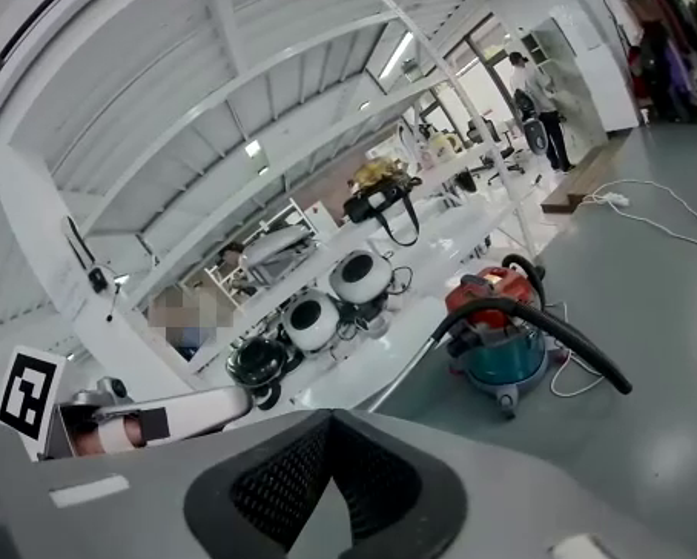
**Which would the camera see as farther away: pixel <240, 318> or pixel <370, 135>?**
pixel <370, 135>

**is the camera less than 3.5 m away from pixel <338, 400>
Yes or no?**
yes

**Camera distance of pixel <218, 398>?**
0.128 m

